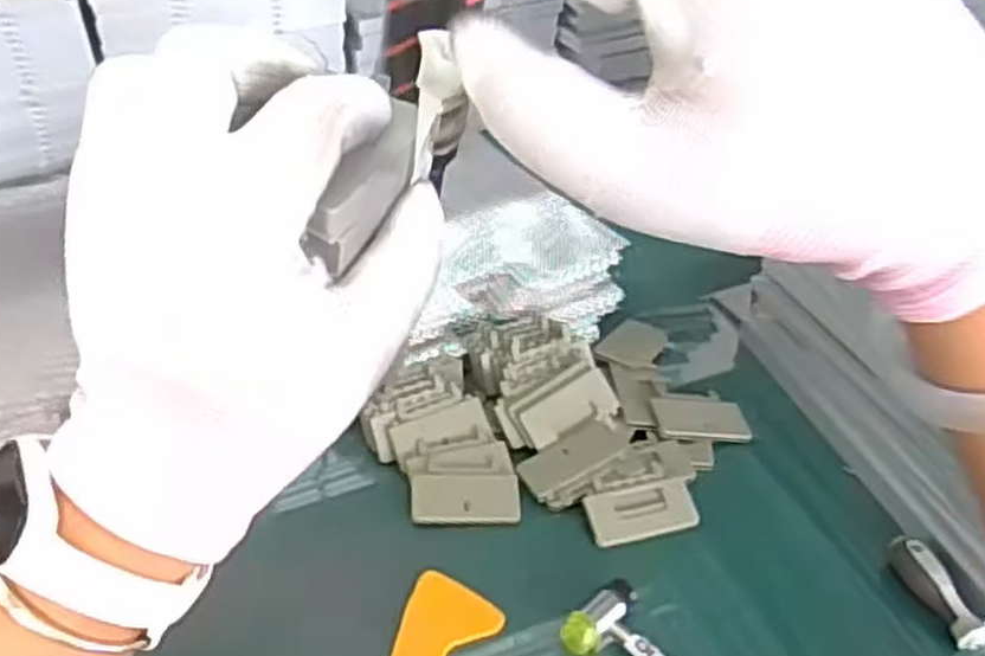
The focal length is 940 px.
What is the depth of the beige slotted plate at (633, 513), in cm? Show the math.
Endpoints: (589, 525), (695, 503)
Real size ≈ 8.6 cm
Size in the image = √((695 - 589)² + (525 - 503)²) = 108 px
Distance from the camera = focal length · real size / size in the image = 940 · 8.6 / 108 = 74.9 cm
